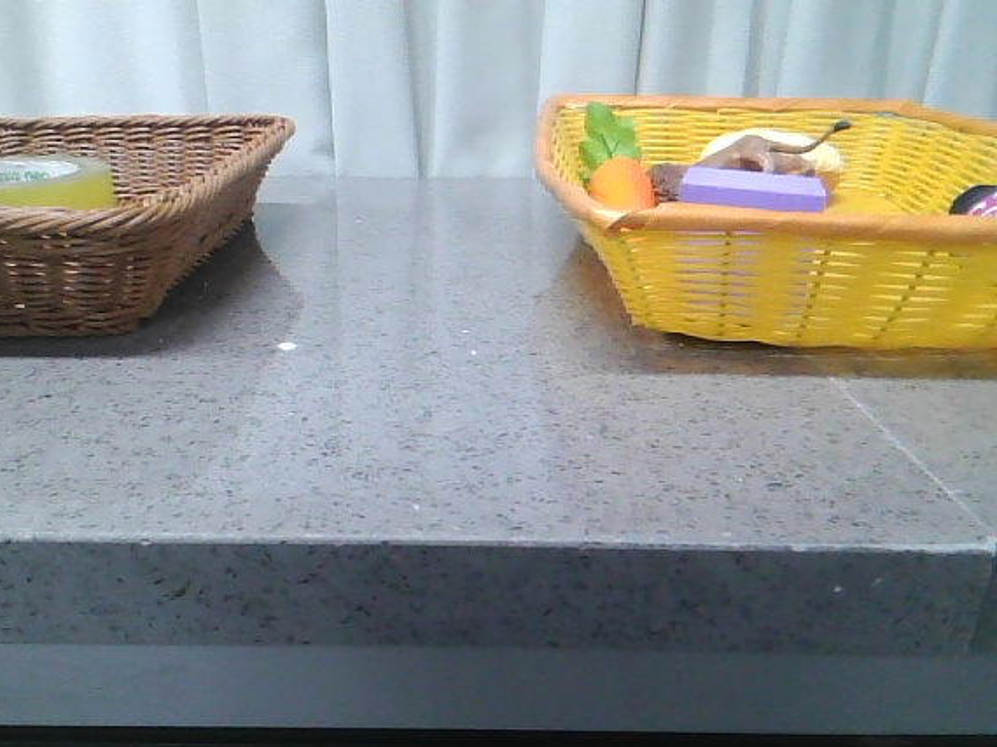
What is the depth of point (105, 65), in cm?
81.8
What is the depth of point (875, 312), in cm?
35.3
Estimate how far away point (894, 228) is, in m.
0.324
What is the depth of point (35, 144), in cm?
65.7
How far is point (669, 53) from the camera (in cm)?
78.9
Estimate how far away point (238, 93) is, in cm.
80.8
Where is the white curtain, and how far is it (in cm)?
(368, 88), 79.9 cm
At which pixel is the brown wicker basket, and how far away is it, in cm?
(181, 181), 65.7 cm
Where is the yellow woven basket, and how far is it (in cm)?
(887, 263), 33.9 cm
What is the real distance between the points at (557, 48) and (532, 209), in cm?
14.9
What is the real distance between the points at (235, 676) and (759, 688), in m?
0.180
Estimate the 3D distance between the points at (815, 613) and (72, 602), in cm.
22.5
